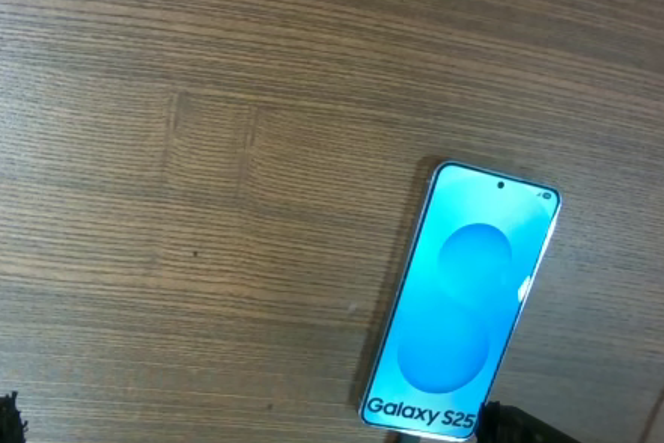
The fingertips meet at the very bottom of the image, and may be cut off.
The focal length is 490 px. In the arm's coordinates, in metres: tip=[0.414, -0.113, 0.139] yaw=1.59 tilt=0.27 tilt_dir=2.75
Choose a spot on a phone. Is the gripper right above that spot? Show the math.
Phone: at (488, 219)
Going straight down, the gripper lands at: (224, 261)
Gap right in the picture: about 0.131 m
Gap up in the picture: about 0.021 m
Picture right, in the arm's axes = (cos(yaw), sin(yaw)) = (cos(1.59), sin(1.59)) = (-0.019, 1.000)
Picture up, in the arm's axes = (-sin(yaw), cos(yaw)) = (-1.000, -0.019)
Move = gap right * picture right + gap up * picture up = 0.131 * (-0.019, 1.000) + 0.021 * (-1.000, -0.019) = (-0.023, 0.131) m
New position = tip + move = (0.414, -0.113) + (-0.023, 0.131) = (0.391, 0.018) m
Distance to move = sqrt((-0.023)^2 + 0.131^2) = 0.133 m
Lined up (within 0.02 m)? 0.133 >= 0.02, so no
